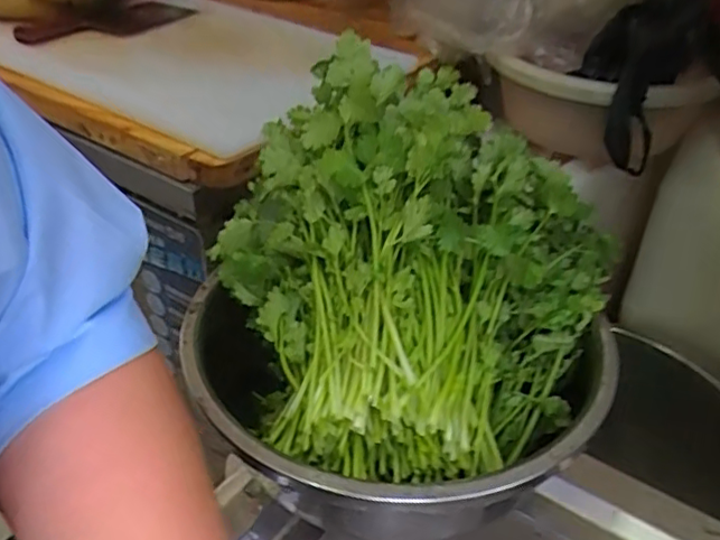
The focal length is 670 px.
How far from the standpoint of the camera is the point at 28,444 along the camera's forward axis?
28.1cm

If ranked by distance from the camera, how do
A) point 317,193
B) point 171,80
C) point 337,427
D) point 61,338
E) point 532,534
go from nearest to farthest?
point 61,338 < point 337,427 < point 317,193 < point 532,534 < point 171,80

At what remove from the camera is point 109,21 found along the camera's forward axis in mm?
1040

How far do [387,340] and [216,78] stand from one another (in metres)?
0.795

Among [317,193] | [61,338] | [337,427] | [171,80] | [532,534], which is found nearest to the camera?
[61,338]

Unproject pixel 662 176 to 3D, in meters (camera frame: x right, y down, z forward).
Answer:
(0.398, -0.123, 0.862)

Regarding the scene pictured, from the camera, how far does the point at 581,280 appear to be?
448mm

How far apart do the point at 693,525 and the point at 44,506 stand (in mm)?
399

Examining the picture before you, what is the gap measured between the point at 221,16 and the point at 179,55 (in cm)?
11.7

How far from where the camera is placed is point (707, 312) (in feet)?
3.221

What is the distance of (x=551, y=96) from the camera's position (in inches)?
34.61

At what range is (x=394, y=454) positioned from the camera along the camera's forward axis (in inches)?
15.39

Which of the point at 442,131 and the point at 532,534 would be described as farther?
the point at 532,534

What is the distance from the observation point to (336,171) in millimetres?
392

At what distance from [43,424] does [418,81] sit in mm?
351

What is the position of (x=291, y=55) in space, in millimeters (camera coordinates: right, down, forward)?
(-106, -335, 1051)

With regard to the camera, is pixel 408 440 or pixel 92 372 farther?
pixel 408 440

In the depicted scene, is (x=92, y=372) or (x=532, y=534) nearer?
(x=92, y=372)

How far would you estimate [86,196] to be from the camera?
0.307 meters

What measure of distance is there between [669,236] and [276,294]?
0.702m

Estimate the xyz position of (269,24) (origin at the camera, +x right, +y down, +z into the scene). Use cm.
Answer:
(-15.3, -41.6, 113.9)

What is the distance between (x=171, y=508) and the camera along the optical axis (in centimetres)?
27.9

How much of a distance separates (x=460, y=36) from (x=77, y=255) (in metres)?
0.761
